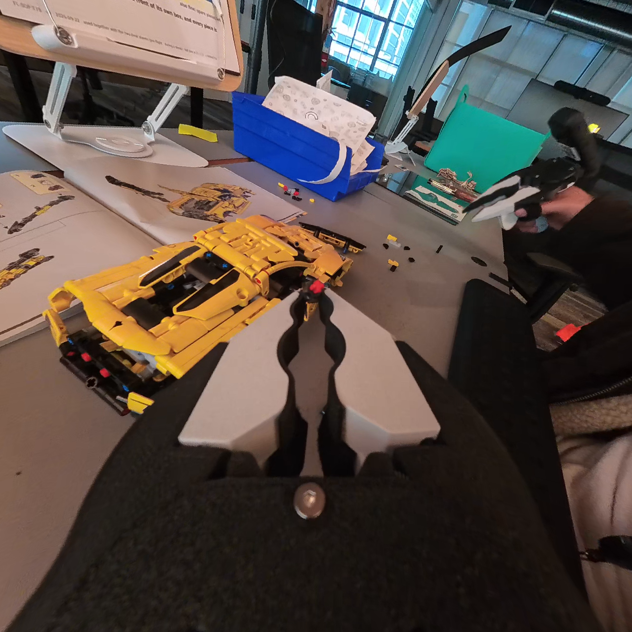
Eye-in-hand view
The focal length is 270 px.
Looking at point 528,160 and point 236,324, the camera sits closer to point 236,324.
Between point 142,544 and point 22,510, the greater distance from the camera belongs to point 22,510.
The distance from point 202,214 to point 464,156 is 128.1 centimetres.
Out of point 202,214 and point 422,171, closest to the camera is point 202,214.
